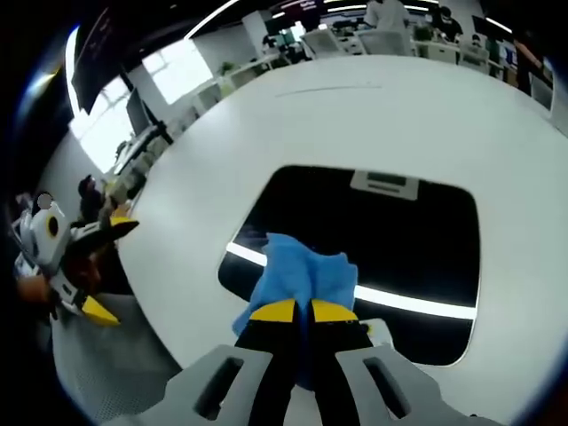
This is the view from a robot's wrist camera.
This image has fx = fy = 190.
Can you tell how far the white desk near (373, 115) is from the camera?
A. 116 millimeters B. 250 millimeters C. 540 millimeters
B
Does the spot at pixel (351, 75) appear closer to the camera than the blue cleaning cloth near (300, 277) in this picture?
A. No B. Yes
A
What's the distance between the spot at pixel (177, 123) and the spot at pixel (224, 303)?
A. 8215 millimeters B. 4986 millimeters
B
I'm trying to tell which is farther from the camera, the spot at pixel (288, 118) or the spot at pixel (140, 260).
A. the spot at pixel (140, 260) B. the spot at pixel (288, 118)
B
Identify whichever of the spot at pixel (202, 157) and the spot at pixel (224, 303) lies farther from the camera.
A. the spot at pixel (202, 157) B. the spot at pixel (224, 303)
A
